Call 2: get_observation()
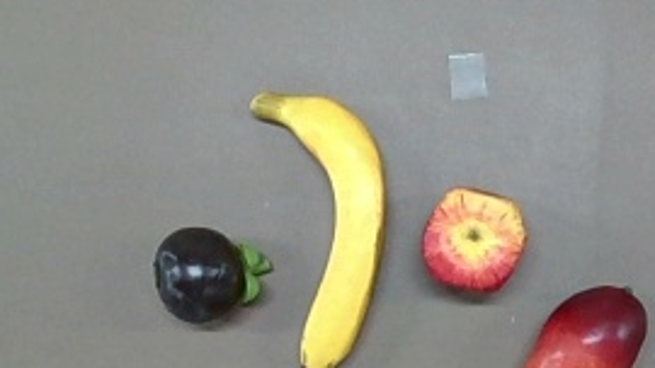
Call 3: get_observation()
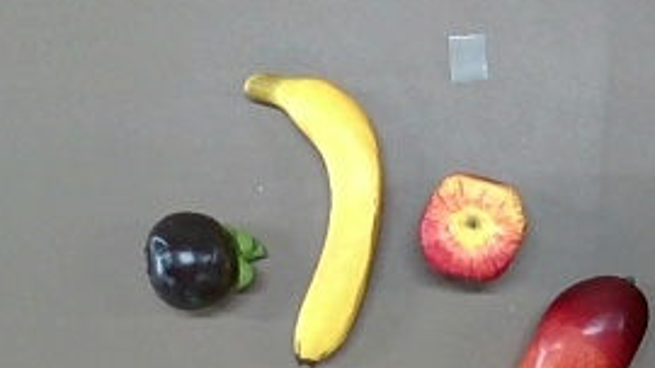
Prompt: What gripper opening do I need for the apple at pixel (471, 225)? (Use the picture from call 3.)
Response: 6.3 cm.

